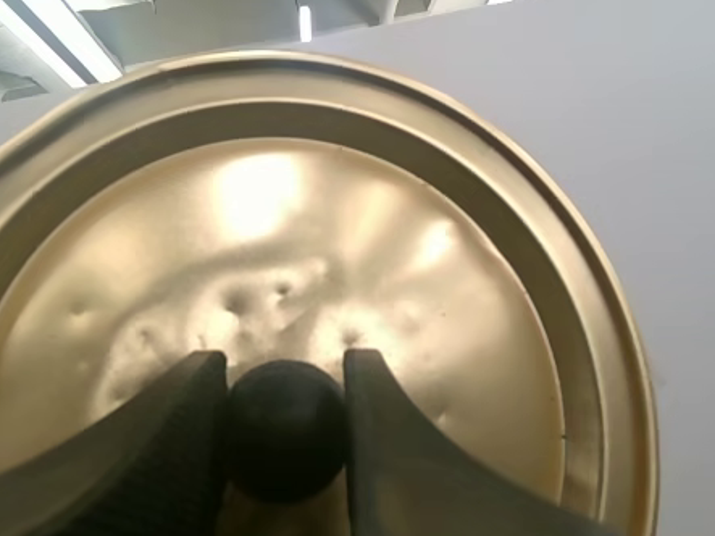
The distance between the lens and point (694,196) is 36.5 cm.
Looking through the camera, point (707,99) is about 38.1 cm away.
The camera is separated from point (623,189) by 36.8 cm.
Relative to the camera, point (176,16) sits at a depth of 274.2 cm.
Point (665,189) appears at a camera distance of 36.7 cm.
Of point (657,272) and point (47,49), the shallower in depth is point (657,272).
